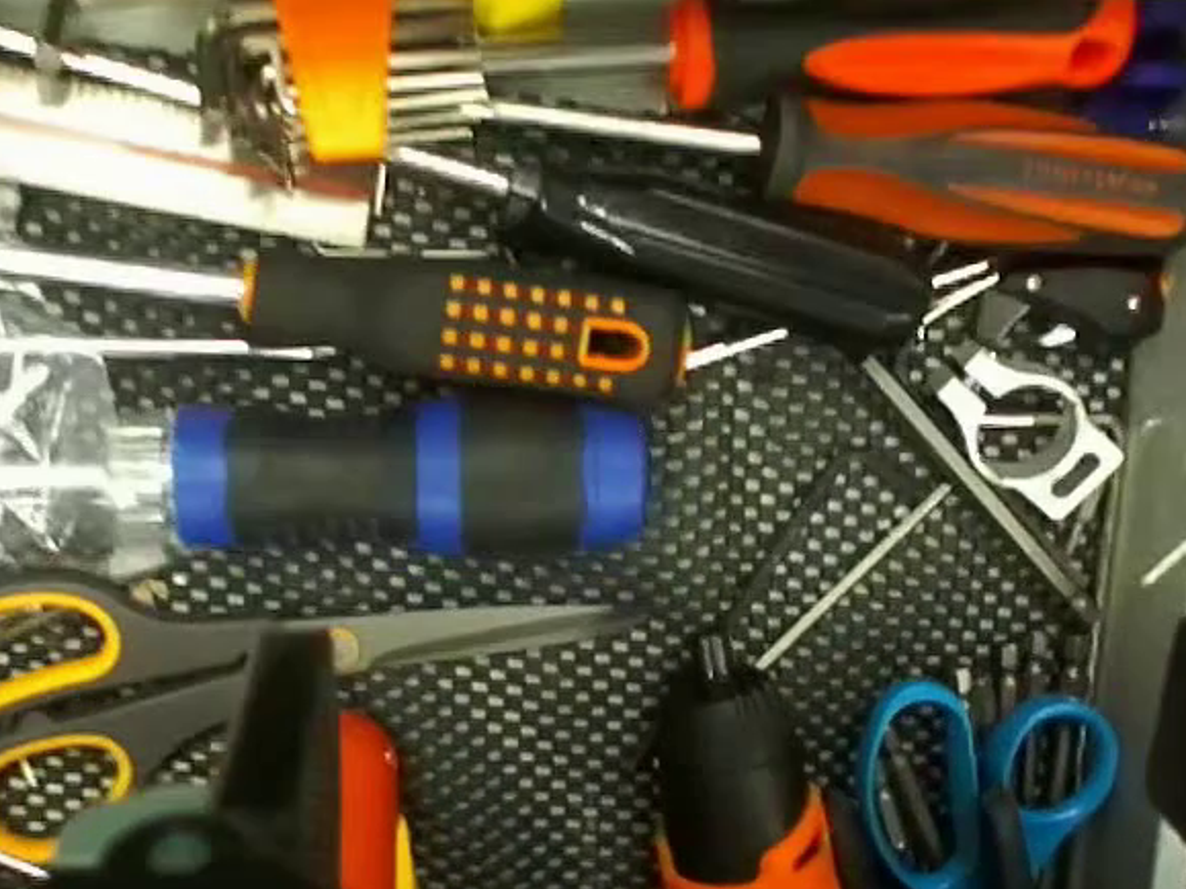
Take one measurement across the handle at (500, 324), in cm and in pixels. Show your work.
Actual size ≈ 12.5 cm
Opposite edges: (248, 285), (685, 354)
Size in the image = √((685 − 248)² + (354 − 285)²) = 442 px
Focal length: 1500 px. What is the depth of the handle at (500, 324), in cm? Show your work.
Distance = focal length × actual size / size in the image = 1500 × 12.5 / 442 = 42.4 cm
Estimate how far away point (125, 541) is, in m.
0.45
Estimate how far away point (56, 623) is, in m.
0.45
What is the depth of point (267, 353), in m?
0.44
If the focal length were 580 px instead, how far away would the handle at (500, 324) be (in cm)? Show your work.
Distance = focal length × actual size / size in the image = 580 × 12.5 / 442 = 16.4 cm
